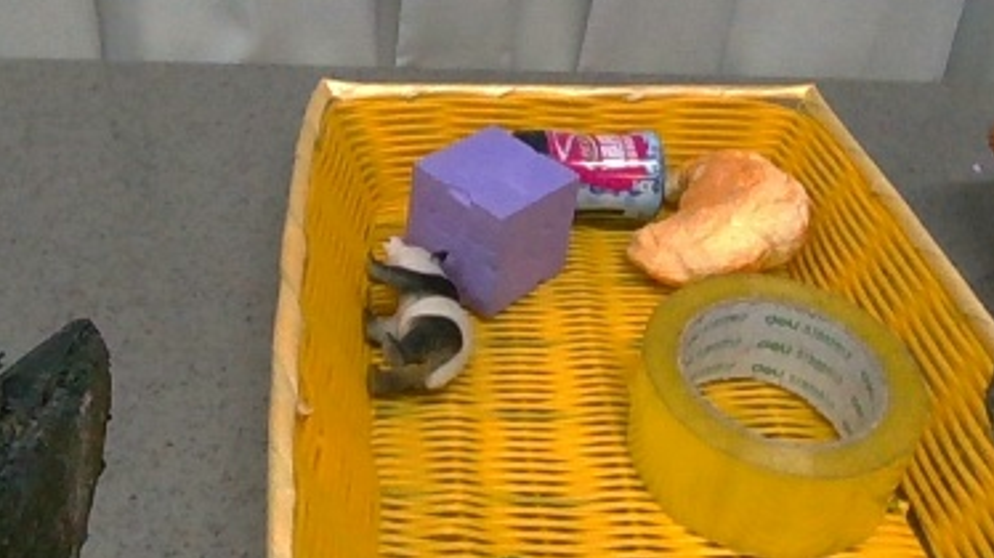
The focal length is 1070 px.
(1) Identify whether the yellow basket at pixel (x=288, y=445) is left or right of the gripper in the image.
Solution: Left.
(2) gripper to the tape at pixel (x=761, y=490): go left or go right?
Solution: Right.
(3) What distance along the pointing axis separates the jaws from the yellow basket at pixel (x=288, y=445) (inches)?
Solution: 7.0 in.
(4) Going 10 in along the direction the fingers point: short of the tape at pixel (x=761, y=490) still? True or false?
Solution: False.
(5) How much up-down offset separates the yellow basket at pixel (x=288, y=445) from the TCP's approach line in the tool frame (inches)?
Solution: Down 7.4 in.
